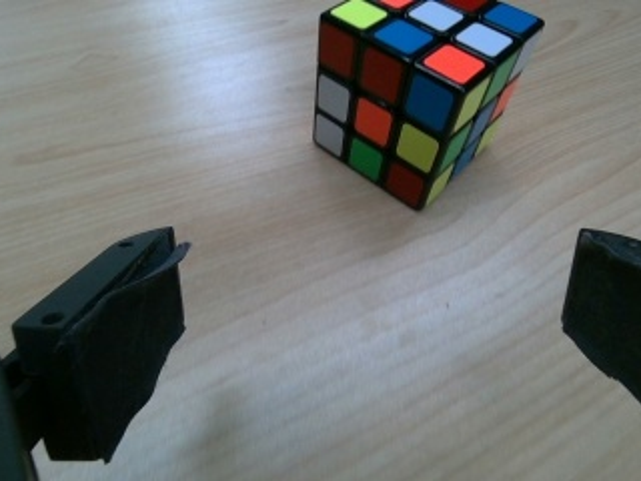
what is distance of the spot at 49,333 to the camera
In centimetres, please.
=> 6.1 centimetres
Say the depth of the spot at 157,219. In centimetres, please.
=> 15.9 centimetres
How far is the spot at 187,339 away from the spot at 627,255 (centimetres)?
=> 11.6 centimetres
